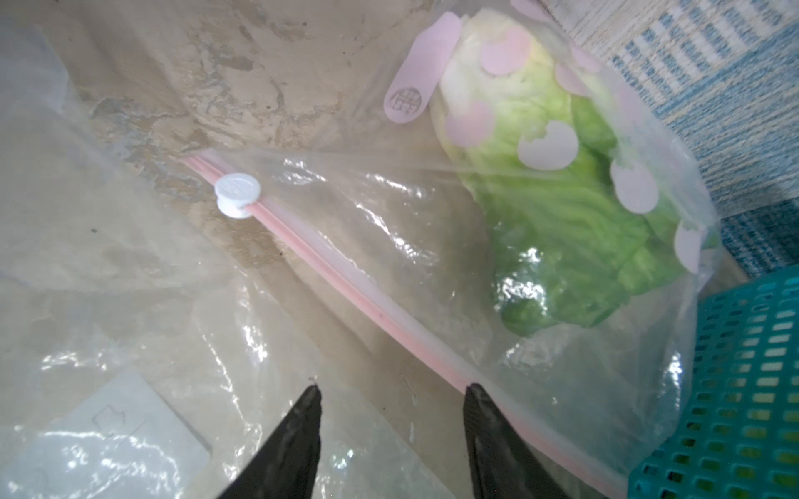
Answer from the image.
Operator: For someone looking through this camera's viewfinder, is the bag near 159,364 on their right or left?
a) right b) left
Robot: b
Operator: As the camera sees it, are both 'the gripper isn't right of the pink zip strip near 206,163' and 'the pink zip strip near 206,163 isn't left of the gripper' true?
a) no b) yes
Robot: a
Operator: Which side of the frame, right or left, would you cut away to lose the cabbage near 581,253 while keeping the pink zip strip near 206,163?
a) right b) left
Robot: a
Operator: Assuming grippers parked at each side edge of the image and the closer one picks things up, will the left gripper pick up the bag near 159,364?
a) no b) yes
Robot: b
Operator: From the camera's view, to which side is the cabbage near 581,253 displaced from the gripper, left or right?
a) left b) right
Robot: b
